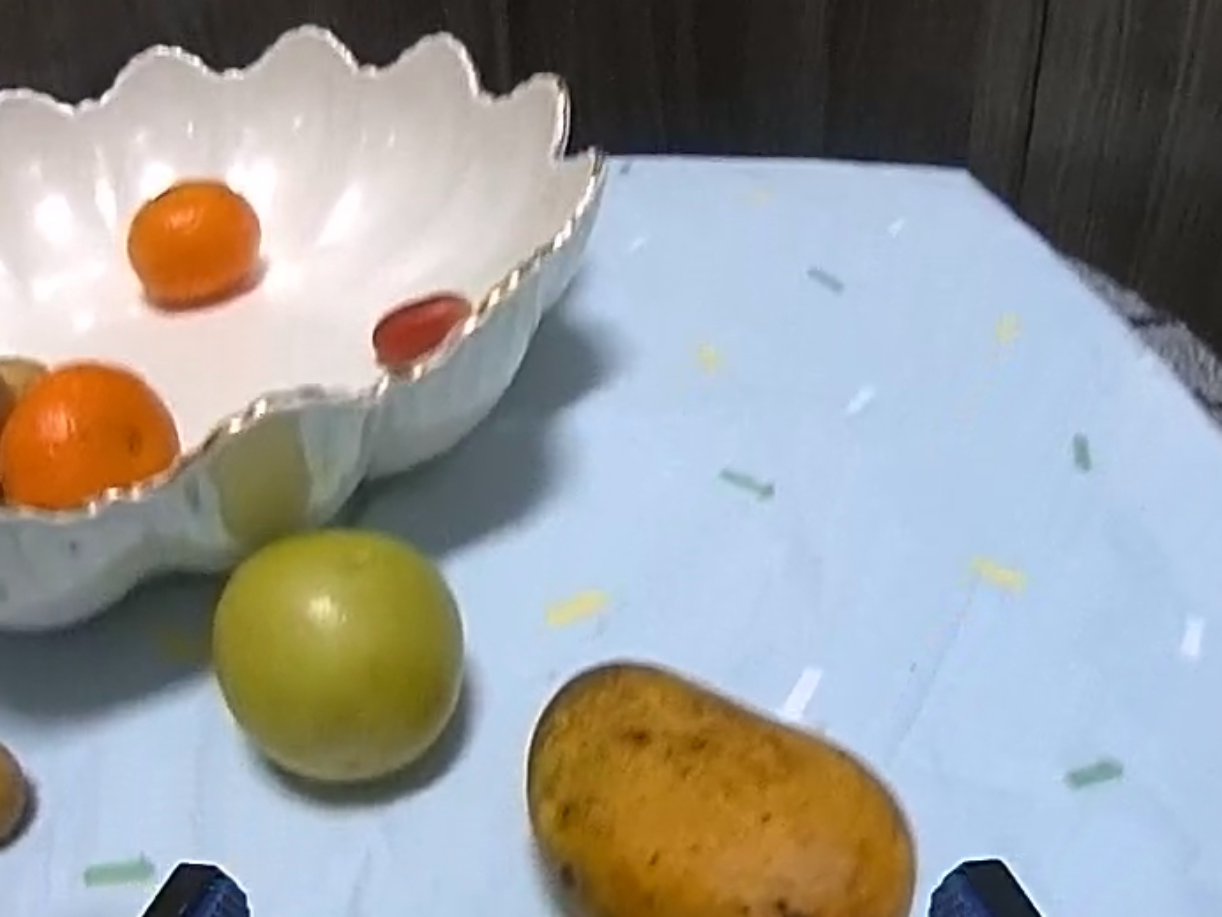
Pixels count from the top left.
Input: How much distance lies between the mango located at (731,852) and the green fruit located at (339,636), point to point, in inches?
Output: Somewhere around 3.0 in.
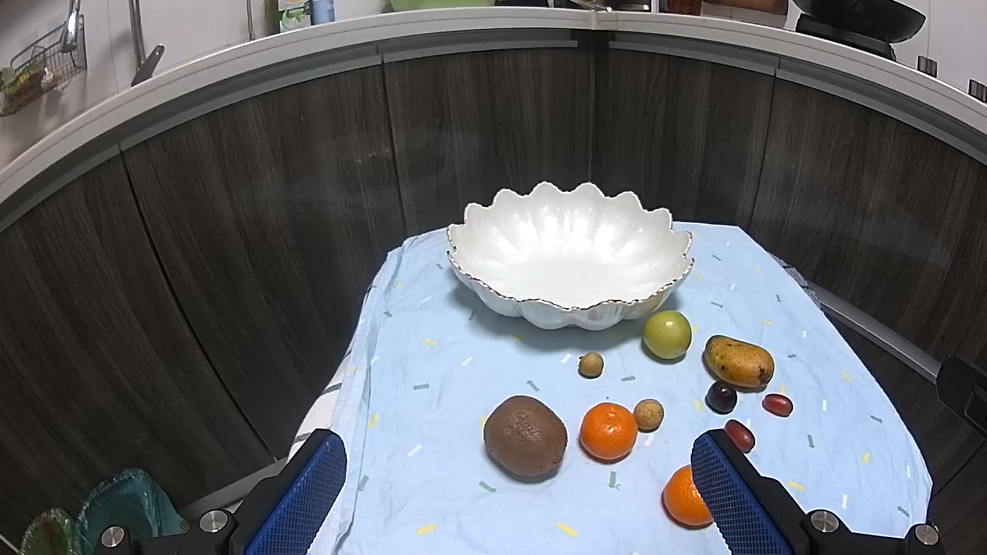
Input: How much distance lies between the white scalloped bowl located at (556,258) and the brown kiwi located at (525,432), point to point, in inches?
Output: Somewhere around 12.0 in.
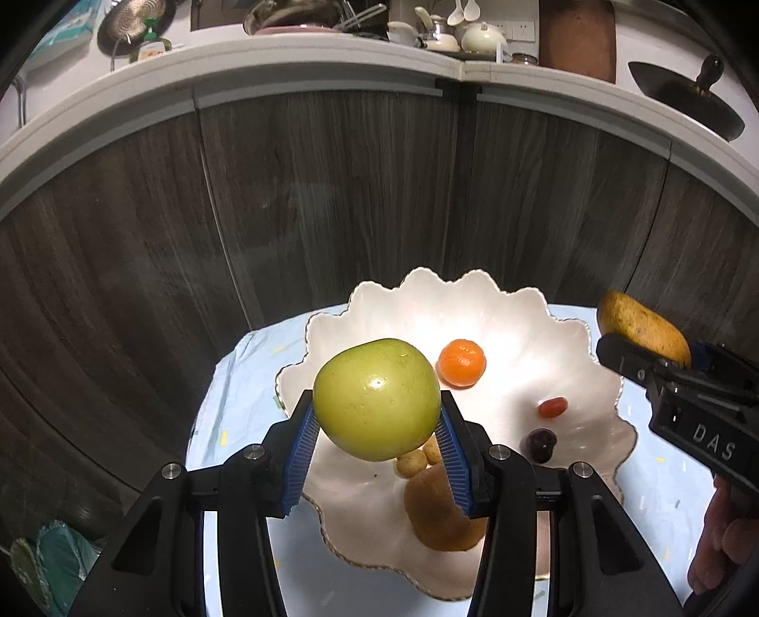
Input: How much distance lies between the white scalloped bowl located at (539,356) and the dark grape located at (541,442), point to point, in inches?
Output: Somewhere around 3.9 in.
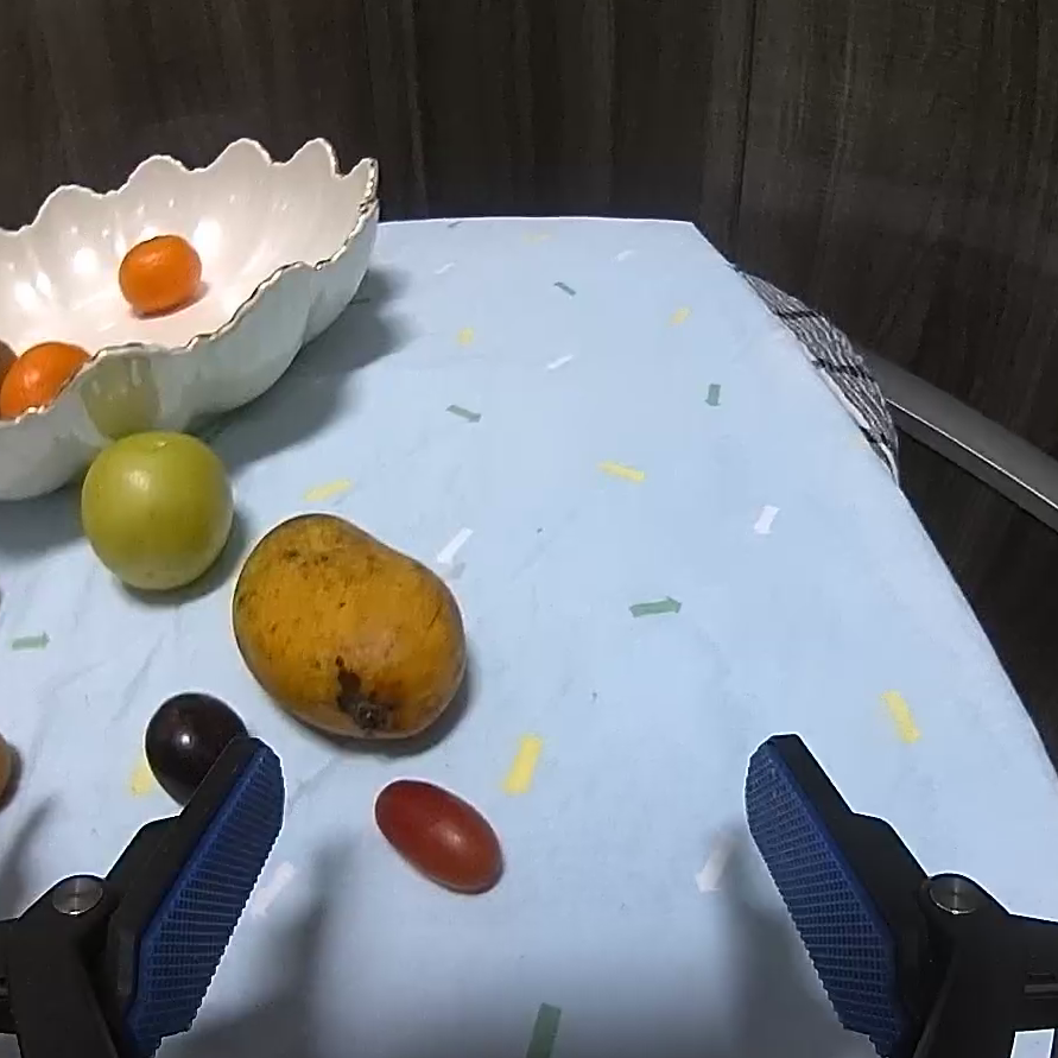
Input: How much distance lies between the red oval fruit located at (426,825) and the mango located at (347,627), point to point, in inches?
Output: Somewhere around 1.8 in.
